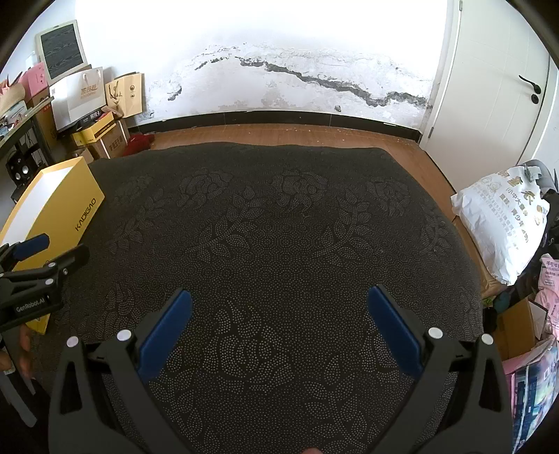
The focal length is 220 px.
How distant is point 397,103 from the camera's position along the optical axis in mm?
1248

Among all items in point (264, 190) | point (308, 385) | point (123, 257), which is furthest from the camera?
point (264, 190)

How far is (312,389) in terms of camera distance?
165 millimetres

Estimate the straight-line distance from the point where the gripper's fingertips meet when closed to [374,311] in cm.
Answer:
5.7

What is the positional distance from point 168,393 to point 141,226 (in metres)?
0.24

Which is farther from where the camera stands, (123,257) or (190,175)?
(190,175)

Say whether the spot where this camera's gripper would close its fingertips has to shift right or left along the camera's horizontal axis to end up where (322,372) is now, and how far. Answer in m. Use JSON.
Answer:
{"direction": "right", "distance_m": 0.041}

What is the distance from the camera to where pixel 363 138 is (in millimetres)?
1382

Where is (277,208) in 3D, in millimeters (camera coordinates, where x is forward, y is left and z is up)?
(311, 5, 30)

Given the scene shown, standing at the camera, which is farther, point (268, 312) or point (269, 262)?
point (269, 262)

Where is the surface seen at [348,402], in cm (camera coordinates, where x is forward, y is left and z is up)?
(15.3, -6.7, -17.2)

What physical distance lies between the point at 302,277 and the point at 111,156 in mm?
1582

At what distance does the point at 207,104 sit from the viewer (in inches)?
51.51

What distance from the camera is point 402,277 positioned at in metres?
0.24

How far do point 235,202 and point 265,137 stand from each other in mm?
1140

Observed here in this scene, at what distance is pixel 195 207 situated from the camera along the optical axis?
1.014ft

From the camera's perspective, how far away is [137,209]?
306 millimetres

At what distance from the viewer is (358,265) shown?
25.5 centimetres

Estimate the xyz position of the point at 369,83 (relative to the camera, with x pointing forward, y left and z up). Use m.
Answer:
(1.167, -0.628, 1.030)

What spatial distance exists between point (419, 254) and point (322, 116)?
1.42m

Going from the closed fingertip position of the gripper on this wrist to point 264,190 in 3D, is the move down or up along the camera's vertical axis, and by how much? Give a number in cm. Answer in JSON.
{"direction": "up", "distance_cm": 9.7}

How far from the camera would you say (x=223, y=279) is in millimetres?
239

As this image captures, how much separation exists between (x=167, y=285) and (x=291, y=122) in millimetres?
1498

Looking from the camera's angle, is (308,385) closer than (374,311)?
No

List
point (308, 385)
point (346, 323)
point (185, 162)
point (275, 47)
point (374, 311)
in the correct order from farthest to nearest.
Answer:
1. point (275, 47)
2. point (185, 162)
3. point (346, 323)
4. point (308, 385)
5. point (374, 311)

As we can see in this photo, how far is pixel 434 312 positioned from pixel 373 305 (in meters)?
0.20

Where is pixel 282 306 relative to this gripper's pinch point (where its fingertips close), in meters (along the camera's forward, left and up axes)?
(0.092, -0.001, -0.047)
